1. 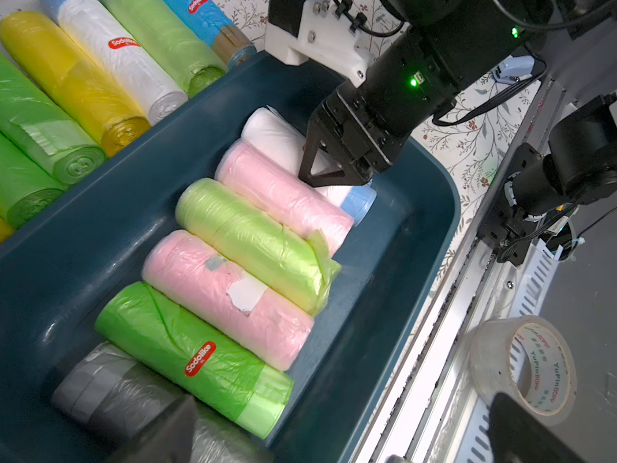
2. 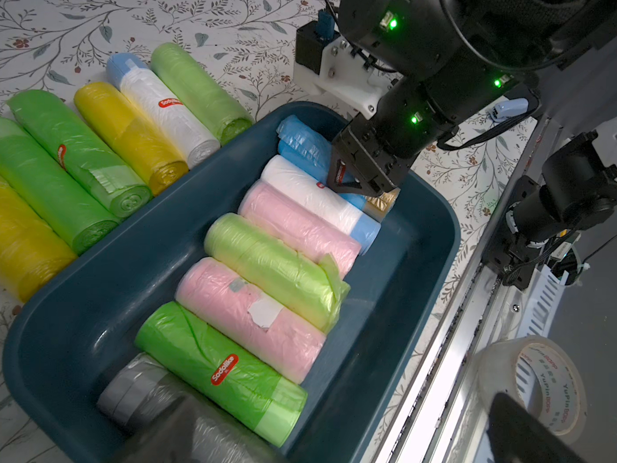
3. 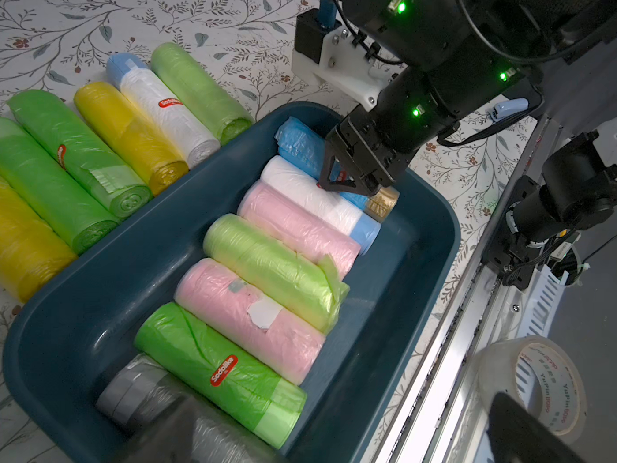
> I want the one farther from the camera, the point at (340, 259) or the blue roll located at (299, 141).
the blue roll located at (299, 141)
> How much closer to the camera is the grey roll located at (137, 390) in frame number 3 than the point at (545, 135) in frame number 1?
0.241 meters
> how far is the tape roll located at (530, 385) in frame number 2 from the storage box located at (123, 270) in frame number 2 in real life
0.444 meters
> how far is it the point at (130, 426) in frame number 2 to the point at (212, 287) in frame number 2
0.106 meters
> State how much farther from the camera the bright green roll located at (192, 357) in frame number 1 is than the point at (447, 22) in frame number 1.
0.051 meters
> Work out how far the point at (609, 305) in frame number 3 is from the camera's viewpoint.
0.390 meters
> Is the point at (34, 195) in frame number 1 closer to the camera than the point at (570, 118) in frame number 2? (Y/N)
Y
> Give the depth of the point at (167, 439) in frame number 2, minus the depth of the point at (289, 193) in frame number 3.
-0.249 meters
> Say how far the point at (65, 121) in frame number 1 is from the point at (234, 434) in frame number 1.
0.267 meters
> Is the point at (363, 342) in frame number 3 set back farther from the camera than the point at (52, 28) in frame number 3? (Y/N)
N
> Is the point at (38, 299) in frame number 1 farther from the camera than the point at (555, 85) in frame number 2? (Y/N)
N
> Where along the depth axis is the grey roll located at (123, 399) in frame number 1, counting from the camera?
0.206 meters
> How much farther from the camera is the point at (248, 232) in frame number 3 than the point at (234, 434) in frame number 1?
0.075 meters
